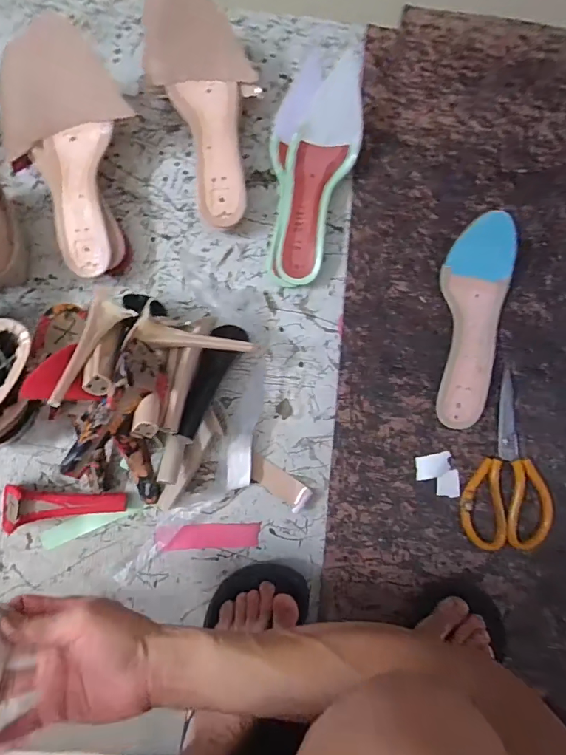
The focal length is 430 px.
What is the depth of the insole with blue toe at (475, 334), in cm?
50.3
